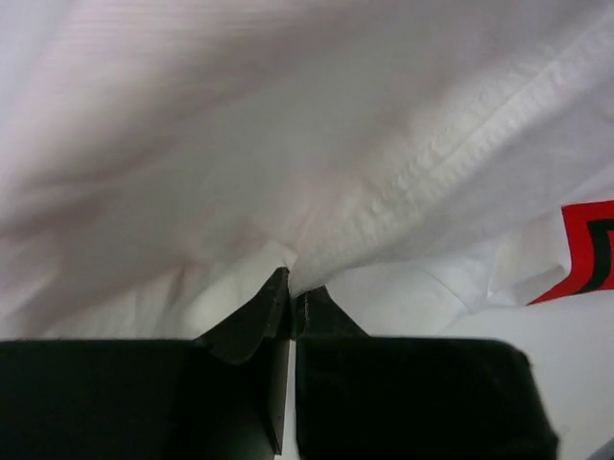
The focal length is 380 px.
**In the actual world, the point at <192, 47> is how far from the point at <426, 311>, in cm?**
23.8cm.

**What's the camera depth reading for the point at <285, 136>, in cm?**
25.8cm.

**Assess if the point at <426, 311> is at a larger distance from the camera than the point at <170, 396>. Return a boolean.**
True

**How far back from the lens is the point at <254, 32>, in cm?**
24.8cm.

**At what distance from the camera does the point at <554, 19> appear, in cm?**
21.7cm.

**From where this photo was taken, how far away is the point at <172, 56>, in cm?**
25.7cm.

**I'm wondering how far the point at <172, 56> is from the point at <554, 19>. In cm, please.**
24.2cm.

